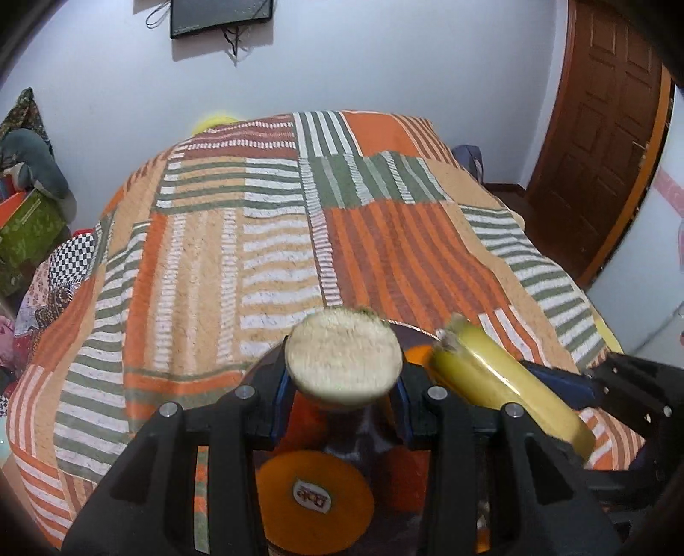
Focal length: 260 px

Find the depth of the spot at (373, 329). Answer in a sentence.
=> The spot at (373, 329) sits about 3.1 in away.
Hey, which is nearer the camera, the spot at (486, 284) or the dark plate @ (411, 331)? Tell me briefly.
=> The dark plate @ (411, 331).
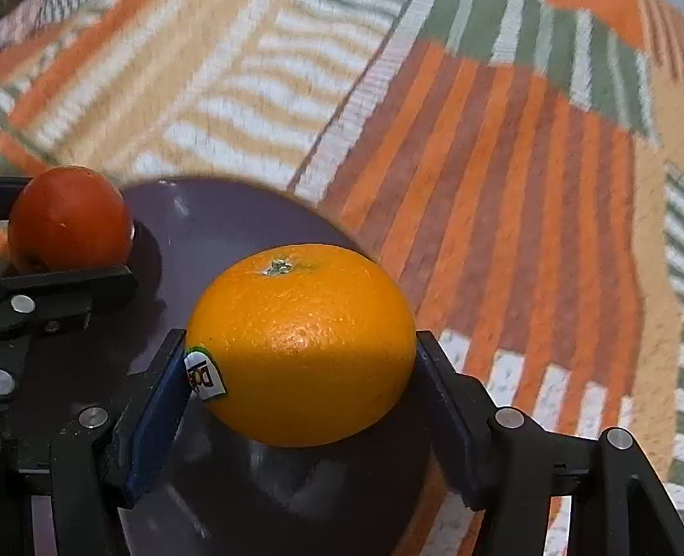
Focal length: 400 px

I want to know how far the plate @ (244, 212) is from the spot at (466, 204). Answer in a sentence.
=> It comes to 4.1 in.
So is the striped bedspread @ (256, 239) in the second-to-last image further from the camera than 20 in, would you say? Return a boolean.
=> False
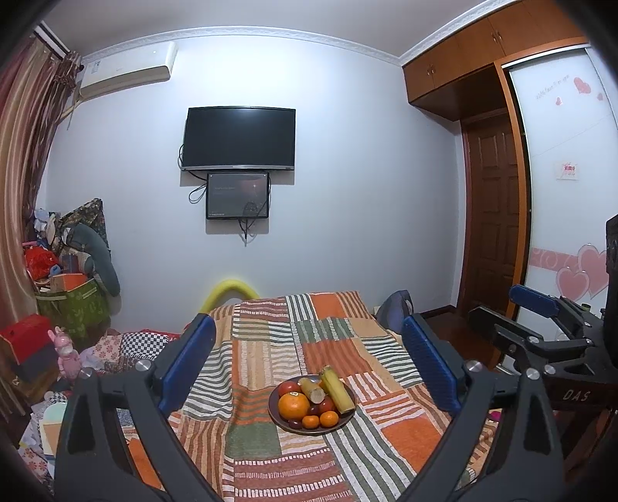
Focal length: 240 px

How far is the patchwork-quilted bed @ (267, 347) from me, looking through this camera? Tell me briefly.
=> Somewhere near 26.4 in.
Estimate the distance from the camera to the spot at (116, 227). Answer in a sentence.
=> I'd say 48.0 in.
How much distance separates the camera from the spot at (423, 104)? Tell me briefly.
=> Around 66.9 in.
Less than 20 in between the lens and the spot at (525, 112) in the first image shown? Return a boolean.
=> False
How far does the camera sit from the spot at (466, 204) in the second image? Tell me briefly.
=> About 7.2 in from the camera.
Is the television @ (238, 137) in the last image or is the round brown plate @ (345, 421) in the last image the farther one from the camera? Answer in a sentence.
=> The television sits farther back.
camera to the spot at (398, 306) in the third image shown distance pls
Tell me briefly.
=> Looks like 65.1 in.
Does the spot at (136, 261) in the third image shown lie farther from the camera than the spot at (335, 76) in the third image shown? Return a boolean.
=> False
